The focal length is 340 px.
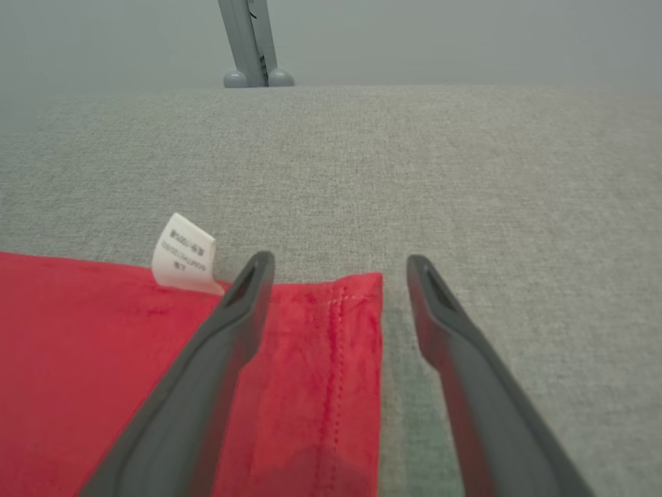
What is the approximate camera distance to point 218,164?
0.184 m

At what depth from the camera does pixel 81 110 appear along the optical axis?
0.238m

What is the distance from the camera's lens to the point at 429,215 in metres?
0.154

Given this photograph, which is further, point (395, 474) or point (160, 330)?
point (160, 330)

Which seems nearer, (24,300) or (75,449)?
(75,449)

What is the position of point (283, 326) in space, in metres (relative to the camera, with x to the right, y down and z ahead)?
(-0.017, 0.028, 0.123)

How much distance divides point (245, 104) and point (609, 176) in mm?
223

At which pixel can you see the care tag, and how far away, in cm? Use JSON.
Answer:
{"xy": [185, 252], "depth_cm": 10.9}

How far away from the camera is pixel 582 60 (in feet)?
1.456

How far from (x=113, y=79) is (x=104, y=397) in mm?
588

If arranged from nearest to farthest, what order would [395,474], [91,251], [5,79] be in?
[395,474]
[91,251]
[5,79]

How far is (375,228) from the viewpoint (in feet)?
0.492

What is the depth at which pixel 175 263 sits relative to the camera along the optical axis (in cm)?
11.2

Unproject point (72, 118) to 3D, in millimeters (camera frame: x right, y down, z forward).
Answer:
(-177, -89, 229)

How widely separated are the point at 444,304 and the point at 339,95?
19.0 cm

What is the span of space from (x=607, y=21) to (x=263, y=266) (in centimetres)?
57.3

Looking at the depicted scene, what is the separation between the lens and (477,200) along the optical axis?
0.159m

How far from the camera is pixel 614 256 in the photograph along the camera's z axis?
138mm
